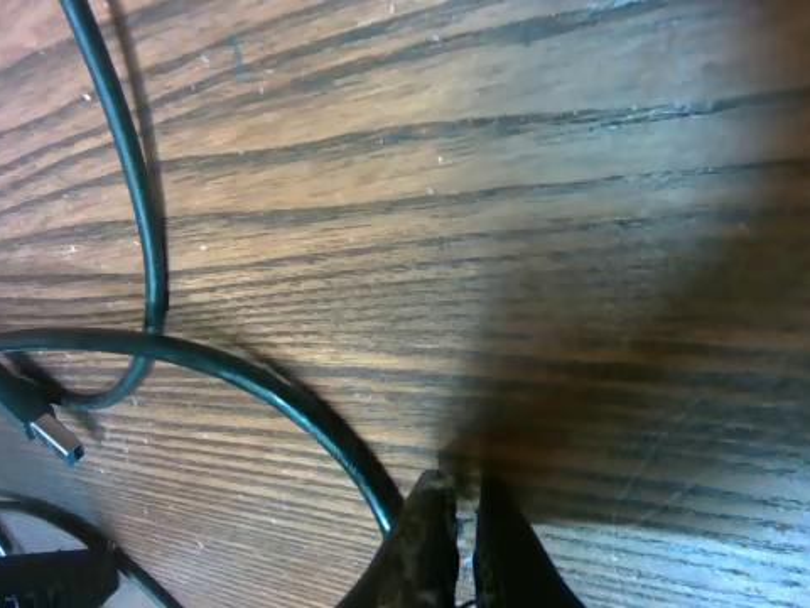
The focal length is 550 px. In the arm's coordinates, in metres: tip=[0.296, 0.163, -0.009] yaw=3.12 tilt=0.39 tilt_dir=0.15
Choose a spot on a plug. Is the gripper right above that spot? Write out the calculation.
Plug: pixel (4, 389)
Spot straight below the gripper: (479, 490)
Error right in the picture ~ -0.140 m
Error up in the picture ~ -0.017 m, after correcting for the viewing angle (in raw pixels, the point is above the landing spot)
Picture right, in the arm's axes = (cos(yaw), sin(yaw)) = (cos(3.12), sin(3.12)) = (-1.000, 0.022)
Picture up, in the arm's axes = (-sin(yaw), cos(yaw)) = (-0.022, -1.000)
Move = error right * picture right + error up * picture up = -0.140 * (-1.000, 0.022) + (-0.017) * (-0.022, -1.000) = (0.140, 0.014) m
Goal = tip + move = (0.296, 0.163) + (0.140, 0.014) = (0.436, 0.177) m
Distance to move = sqrt(0.140**2 + 0.014**2) = 0.141 m
Lined up (within 0.02 m)? 0.141 >= 0.02, so no
